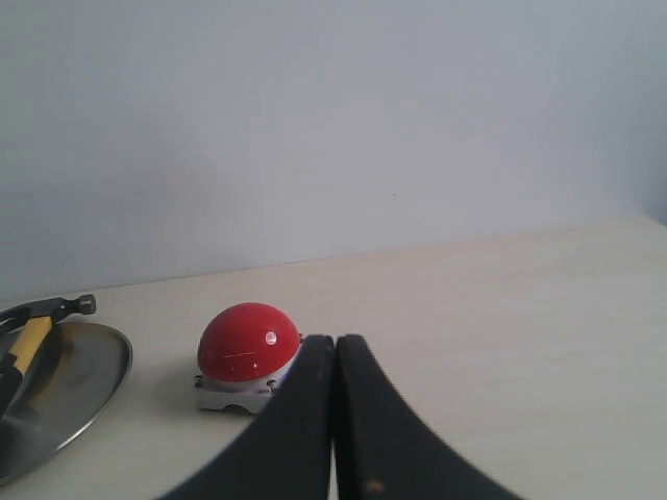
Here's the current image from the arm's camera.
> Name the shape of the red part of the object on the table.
A rounded dome
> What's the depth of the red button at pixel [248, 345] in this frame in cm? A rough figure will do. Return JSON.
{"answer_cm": 43}
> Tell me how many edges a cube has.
A cube has twelve edges.
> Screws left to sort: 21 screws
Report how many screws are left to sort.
21 screws
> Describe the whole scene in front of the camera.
A pale wooden table stands against a plain, light wall. A red dome on a light-coloured base sits left of the middle, and a round grey metal dish holding a hammer with a black and yellow handle is at the left edge. The right side of the table is empty, and the dark gripper reaches in from the bottom.
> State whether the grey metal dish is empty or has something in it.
The dish has a hammer lying in it.
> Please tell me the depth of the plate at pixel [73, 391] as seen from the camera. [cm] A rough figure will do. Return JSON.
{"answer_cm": 50}
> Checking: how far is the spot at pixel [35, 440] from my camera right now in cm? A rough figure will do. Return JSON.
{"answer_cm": 45}
